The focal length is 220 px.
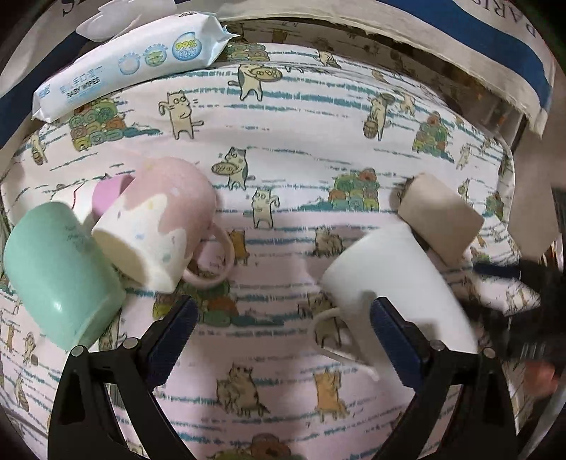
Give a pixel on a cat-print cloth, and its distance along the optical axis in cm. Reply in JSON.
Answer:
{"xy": [283, 219], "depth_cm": 23.6}

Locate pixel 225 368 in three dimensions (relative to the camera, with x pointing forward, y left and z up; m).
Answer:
(0.134, 0.041, -0.097)

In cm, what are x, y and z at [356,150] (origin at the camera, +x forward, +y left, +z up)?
(21.5, -8.2, 9.3)

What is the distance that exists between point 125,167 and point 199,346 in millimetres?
197

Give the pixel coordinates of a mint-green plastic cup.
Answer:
[60, 272]

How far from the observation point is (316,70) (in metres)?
0.16

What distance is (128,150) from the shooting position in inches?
6.70

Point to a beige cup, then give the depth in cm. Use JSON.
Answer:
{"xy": [442, 216], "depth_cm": 19.5}

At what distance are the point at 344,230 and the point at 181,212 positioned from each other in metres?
0.17

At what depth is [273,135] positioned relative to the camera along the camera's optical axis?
19.2cm

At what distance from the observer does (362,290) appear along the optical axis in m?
0.12

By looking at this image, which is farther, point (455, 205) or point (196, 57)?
point (455, 205)

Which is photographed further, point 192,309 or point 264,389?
point 264,389

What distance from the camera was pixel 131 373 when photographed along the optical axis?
4.6 centimetres

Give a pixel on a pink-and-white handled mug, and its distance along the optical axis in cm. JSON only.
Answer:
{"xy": [159, 219], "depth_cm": 12.6}

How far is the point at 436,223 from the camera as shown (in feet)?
0.68

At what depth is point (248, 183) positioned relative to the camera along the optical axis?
0.23 metres

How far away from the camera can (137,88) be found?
0.412 feet

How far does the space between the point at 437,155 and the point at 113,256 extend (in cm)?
38.9

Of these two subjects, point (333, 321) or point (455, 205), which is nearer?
point (333, 321)

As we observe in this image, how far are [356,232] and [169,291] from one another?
0.20m

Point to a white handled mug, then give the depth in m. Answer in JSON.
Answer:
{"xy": [396, 283], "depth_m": 0.116}
